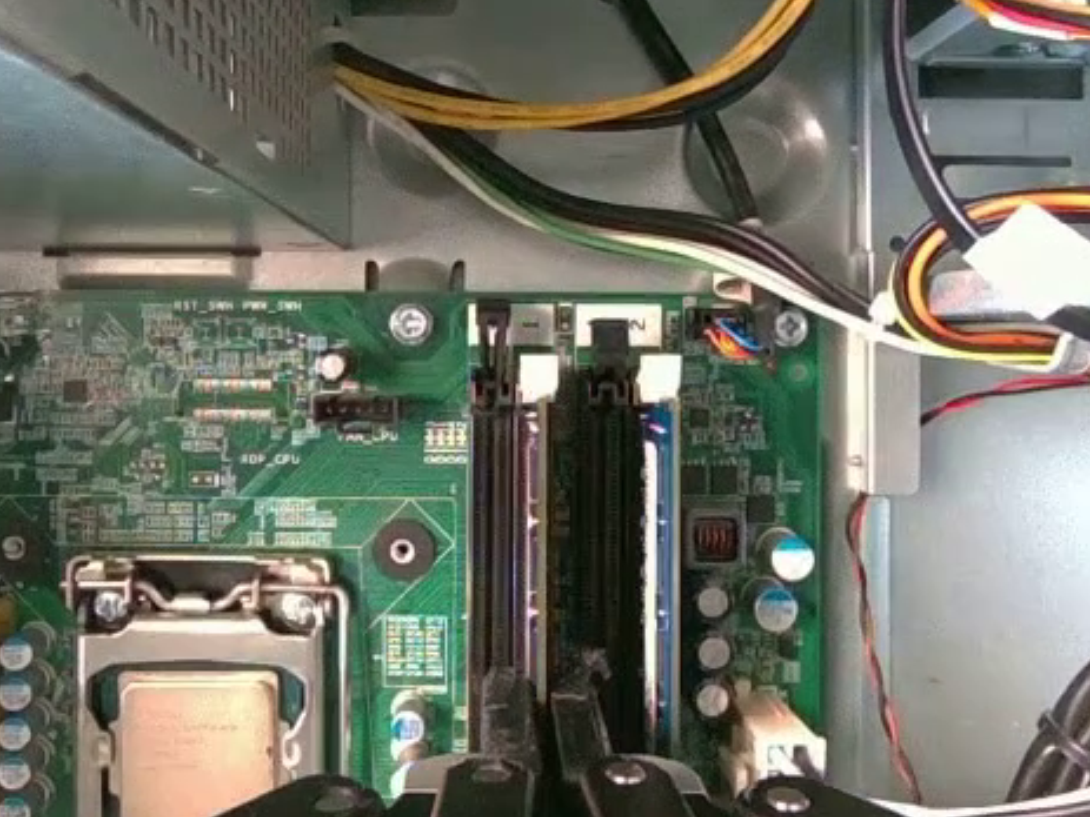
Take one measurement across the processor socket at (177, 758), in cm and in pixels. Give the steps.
True span ~ 3.0 cm
Endpoints: (114, 758), (276, 758)
Span in the image = 276 - 114 = 162 px
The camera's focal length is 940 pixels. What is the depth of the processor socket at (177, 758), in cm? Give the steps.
Distance from the camera = focal length * true span / span in the image = 940 * 3.0 / 162 = 17.4 cm
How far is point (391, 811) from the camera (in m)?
0.10
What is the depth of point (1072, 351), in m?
0.15
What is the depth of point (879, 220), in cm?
18.5
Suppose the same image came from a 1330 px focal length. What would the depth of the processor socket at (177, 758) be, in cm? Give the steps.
Distance from the camera = focal length * true span / span in the image = 1330 * 3.0 / 162 = 24.6 cm
